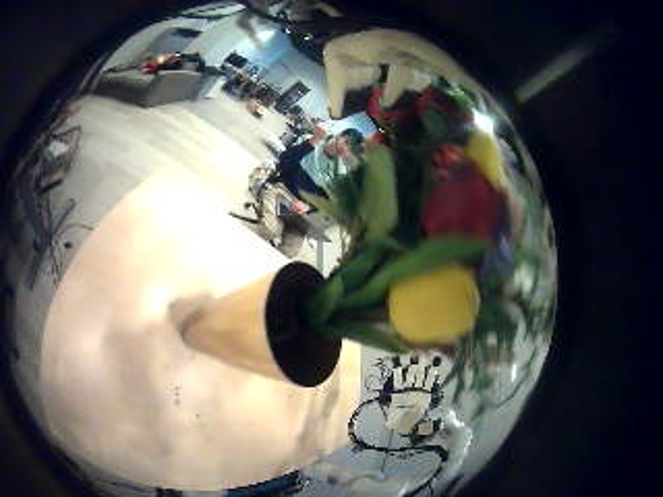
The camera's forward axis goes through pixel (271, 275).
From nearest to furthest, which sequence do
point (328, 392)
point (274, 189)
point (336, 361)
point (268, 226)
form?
point (336, 361) → point (328, 392) → point (268, 226) → point (274, 189)

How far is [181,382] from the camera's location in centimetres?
23.2

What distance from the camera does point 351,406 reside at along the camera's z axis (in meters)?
0.593

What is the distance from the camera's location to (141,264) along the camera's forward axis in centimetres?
24.8

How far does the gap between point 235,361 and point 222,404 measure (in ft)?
0.840

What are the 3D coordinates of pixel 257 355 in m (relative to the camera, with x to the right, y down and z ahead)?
(-0.010, 0.053, 0.095)

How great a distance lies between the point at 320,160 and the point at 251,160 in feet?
4.921

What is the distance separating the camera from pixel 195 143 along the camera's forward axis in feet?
4.222

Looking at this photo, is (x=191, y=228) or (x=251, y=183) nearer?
(x=191, y=228)

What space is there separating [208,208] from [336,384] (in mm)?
827

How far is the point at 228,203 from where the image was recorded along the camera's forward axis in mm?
1426

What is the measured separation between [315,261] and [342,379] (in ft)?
5.907

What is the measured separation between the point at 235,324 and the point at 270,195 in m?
0.986

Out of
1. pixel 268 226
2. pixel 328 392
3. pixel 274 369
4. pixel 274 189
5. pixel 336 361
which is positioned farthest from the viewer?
pixel 274 189

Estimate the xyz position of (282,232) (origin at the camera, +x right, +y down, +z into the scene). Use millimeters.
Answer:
(59, -275, 973)

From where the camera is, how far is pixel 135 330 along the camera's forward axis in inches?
8.22

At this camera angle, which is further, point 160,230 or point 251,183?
point 251,183

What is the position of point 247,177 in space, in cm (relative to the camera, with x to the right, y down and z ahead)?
(-33.5, -127.1, 177.1)

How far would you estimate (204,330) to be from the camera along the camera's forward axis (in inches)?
6.63

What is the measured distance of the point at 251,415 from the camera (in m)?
0.295

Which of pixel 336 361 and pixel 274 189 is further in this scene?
pixel 274 189

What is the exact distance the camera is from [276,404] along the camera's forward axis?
35.0 centimetres

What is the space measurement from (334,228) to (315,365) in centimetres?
247.6
